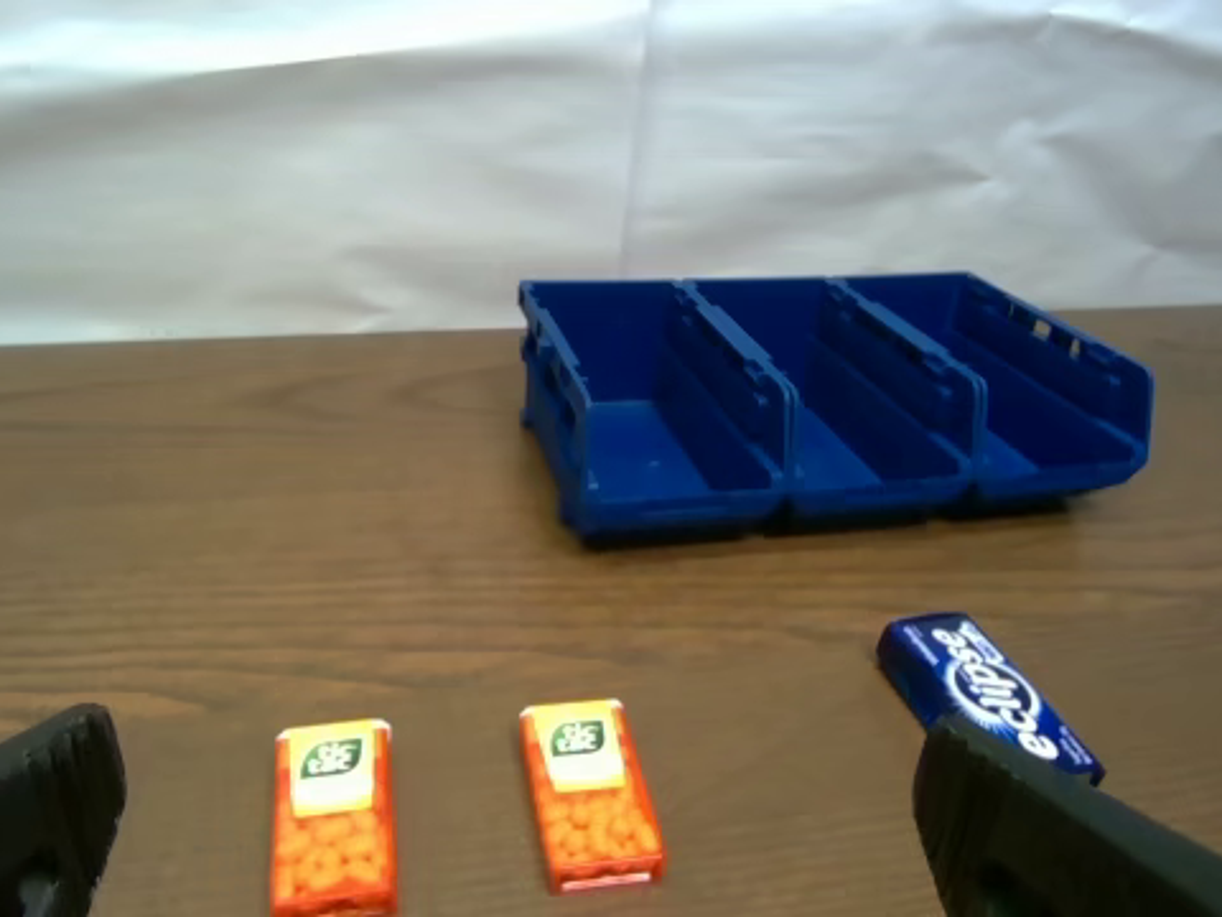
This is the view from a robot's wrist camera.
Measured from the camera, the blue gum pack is thirty-one centimetres away.
